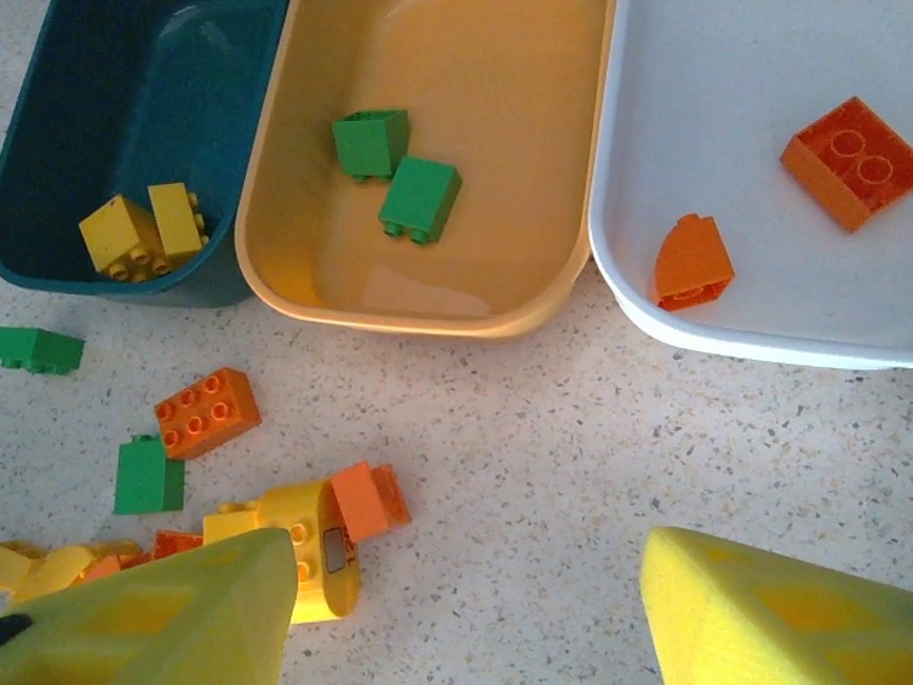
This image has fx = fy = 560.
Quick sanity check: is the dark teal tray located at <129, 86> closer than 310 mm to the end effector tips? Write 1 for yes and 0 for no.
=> 0
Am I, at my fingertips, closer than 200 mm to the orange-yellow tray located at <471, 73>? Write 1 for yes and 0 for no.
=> 0
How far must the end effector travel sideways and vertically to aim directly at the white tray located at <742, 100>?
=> Needs 138 mm to the right and 61 mm up to point at the white tray located at <742, 100>.
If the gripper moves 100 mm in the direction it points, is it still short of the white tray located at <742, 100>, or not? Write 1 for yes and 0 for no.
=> 1
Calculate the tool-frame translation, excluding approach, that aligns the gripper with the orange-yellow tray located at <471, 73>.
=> The in-plane displacement from the gripper axis to the orange-yellow tray located at <471, 73> amounts to 5 mm to the right and 73 mm up.
